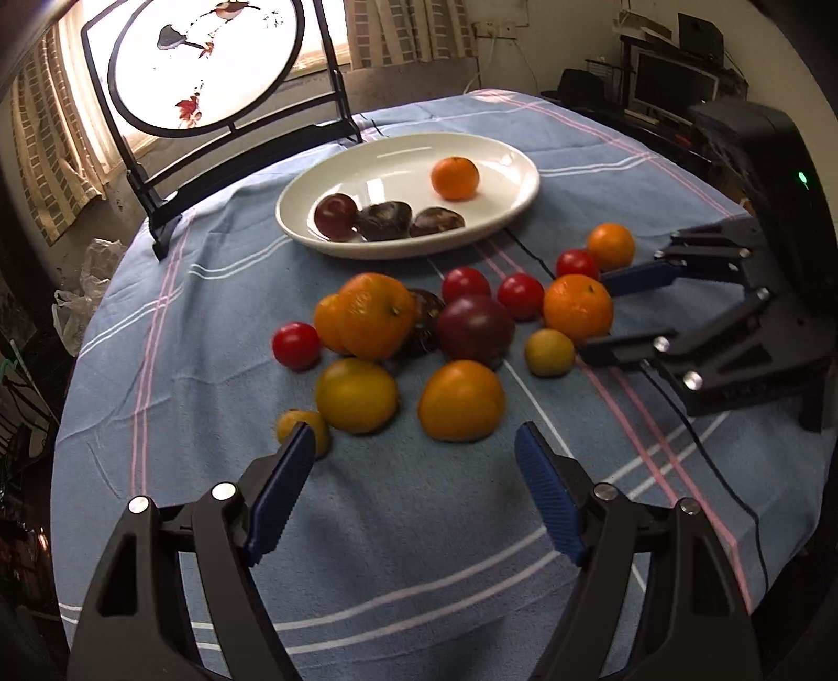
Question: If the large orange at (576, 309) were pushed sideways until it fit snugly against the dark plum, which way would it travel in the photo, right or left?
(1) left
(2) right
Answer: (1)

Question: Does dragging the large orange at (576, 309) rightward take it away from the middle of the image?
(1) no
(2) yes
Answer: (2)

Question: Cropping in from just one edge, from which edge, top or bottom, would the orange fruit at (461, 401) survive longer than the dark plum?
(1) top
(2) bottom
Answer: (1)

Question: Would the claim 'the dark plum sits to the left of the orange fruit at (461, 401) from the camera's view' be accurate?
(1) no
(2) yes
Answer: (2)

